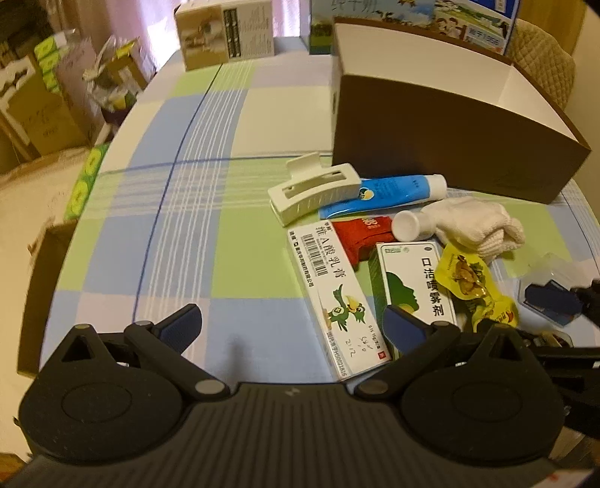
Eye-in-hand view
Please report the distance between the lens and point 357,107.
a: 109 mm
b: 156 mm
c: 224 mm
d: 322 mm
c
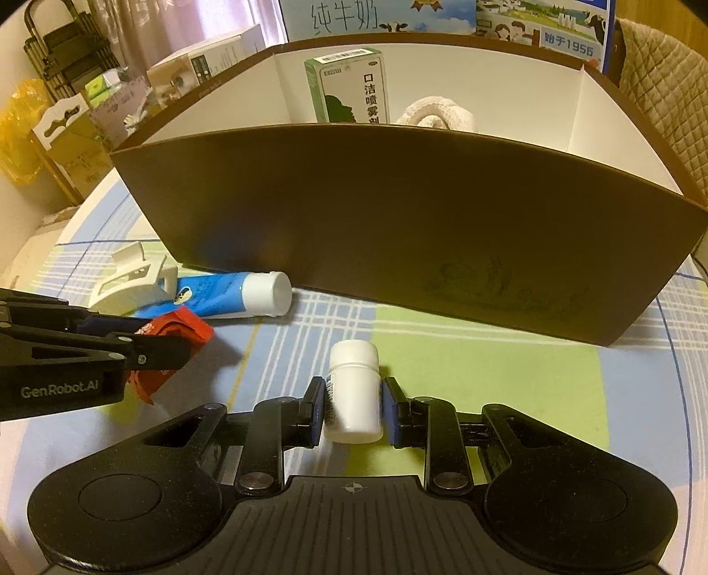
Please report the distance between the lens and point 163,308.
a: 224 mm
b: 378 mm
a
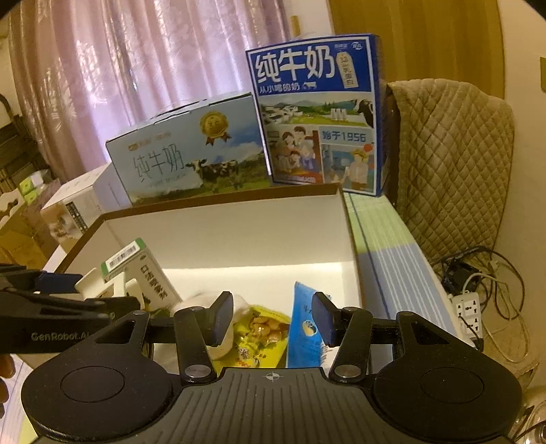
Please report the distance between the lens and point 215,286.
a: 474 mm
b: 671 mm
c: 335 mm
c
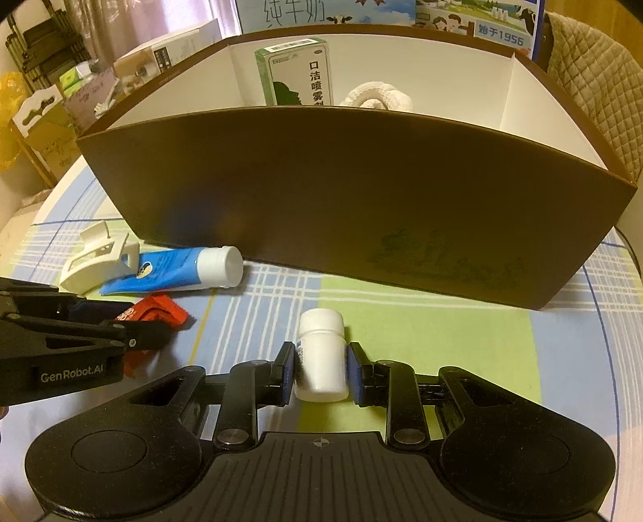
Please report the distance between the lens and point 335,77.
a: 111 mm
b: 181 mm
c: 296 mm
d: 68 mm
c
